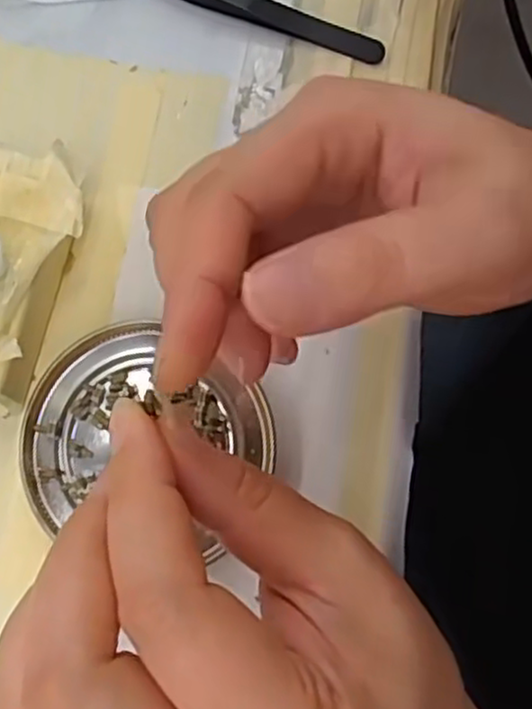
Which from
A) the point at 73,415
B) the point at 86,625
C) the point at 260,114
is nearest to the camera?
the point at 86,625

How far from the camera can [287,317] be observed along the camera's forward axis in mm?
145

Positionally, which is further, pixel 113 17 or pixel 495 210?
pixel 113 17

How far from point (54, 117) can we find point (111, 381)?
0.347 ft

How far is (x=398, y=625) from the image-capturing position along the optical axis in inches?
6.76

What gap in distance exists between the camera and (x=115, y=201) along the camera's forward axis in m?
0.256

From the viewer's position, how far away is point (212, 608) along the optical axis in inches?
5.36

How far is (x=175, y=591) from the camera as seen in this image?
0.135 metres

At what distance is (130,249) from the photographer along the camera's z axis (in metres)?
0.252

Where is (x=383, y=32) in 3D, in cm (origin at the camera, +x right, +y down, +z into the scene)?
(4.7, -12.9, 28.0)

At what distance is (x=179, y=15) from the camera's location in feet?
0.904

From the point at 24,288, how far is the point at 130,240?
5.0cm

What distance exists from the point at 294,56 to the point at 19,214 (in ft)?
0.425

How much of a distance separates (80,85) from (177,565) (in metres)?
0.200

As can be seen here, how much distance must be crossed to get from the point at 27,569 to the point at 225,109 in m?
0.177

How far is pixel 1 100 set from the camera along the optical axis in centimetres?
26.1

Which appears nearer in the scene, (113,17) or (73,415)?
(73,415)

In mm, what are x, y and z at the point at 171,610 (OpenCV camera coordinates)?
(-17, 45, 133)

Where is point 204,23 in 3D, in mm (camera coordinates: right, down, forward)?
(-25, -133, 275)

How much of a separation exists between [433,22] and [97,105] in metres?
0.141

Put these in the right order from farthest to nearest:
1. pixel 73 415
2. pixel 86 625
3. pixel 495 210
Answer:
pixel 73 415 → pixel 495 210 → pixel 86 625

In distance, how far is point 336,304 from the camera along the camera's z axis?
0.485ft

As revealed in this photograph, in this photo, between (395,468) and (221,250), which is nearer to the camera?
(221,250)
